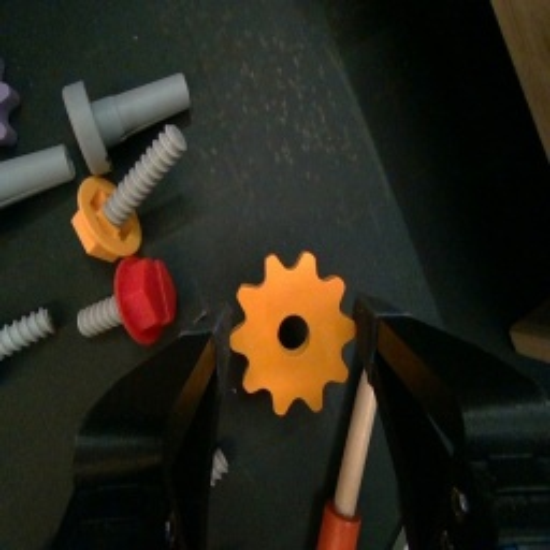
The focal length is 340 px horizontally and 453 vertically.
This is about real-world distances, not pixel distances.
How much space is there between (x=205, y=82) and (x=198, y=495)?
15.3cm

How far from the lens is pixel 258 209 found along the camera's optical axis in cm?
18.6

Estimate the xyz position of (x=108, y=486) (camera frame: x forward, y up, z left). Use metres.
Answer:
(0.071, -0.034, 0.036)

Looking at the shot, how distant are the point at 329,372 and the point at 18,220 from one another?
0.166 metres

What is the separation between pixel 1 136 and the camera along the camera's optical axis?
160 millimetres

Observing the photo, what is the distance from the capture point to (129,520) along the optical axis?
0.067 m

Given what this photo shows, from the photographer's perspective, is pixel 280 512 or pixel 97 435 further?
pixel 280 512

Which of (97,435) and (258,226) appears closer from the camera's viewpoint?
(97,435)

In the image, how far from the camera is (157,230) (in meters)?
0.179

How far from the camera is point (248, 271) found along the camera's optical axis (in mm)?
184

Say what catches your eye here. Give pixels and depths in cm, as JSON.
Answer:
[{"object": "orange gear", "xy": [293, 334], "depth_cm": 17.9}, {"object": "red screw", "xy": [140, 299], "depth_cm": 15.2}, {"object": "grey bolt", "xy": [121, 106], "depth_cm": 16.1}, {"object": "orange nut", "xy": [104, 218], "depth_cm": 16.4}]

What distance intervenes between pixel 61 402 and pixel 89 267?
0.177 ft

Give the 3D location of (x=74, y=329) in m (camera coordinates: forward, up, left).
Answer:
(0.173, -0.022, 0.105)

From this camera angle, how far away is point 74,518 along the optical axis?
0.068 metres

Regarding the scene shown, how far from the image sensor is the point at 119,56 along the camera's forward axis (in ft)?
0.586

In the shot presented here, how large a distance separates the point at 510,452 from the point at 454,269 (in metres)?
0.142

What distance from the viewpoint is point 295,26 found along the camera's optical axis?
190 mm

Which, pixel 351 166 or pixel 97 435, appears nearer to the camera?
pixel 97 435
